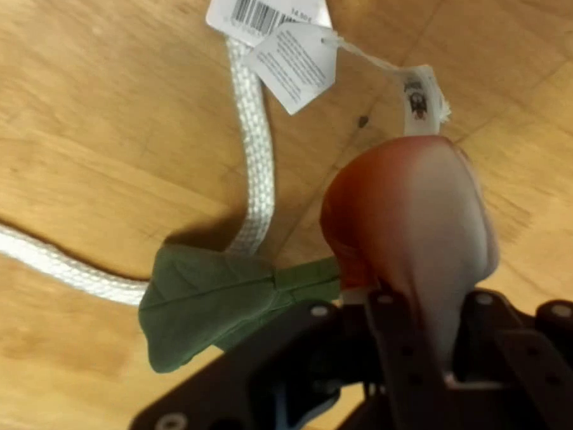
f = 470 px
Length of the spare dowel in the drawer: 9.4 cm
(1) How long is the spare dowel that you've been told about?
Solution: The spare dowel is 9.4 cm long.
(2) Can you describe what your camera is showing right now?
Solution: A dark gripper is at a soft-looking red and pale object with a green leaf-like piece, a white braided rope and some printed tags nearby.
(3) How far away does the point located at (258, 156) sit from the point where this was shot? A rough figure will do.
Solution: ~23 centimeters
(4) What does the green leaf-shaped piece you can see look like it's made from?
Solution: It looks like it's made of stitched fabric.
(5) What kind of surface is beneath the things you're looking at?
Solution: They are on a light brown wooden surface.
